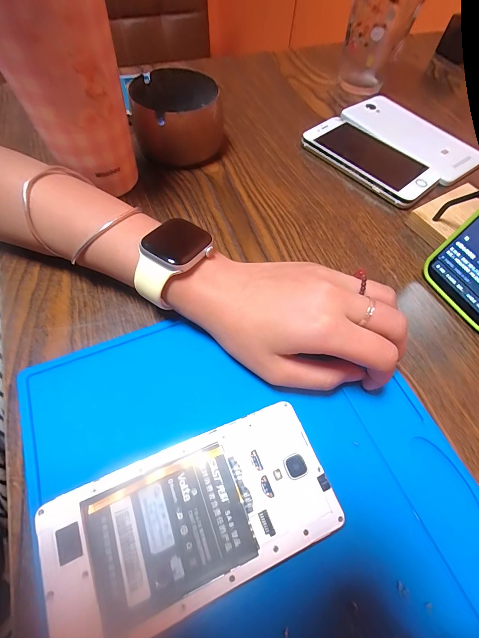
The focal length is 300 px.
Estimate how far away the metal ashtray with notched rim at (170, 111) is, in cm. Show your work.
Opposite edges: (175, 67), (176, 167)
Physical span parallel to the image plane: about 9.9 cm
Apparent span = sqrt((176 - 175)^2 + (167 - 67)^2) = 100 px
Depth = focal length * physical span / apparent span = 300 * 9.9 / 100 = 29.7 cm
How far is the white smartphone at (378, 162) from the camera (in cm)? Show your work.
Opposite edges: (306, 131), (424, 195)
Physical span parallel to the image plane: about 13.8 cm
Apparent span = sqrt((424 - 306)^2 + (195 - 131)^2) = 134 px
Depth = focal length * physical span / apparent span = 300 * 13.8 / 134 = 30.9 cm
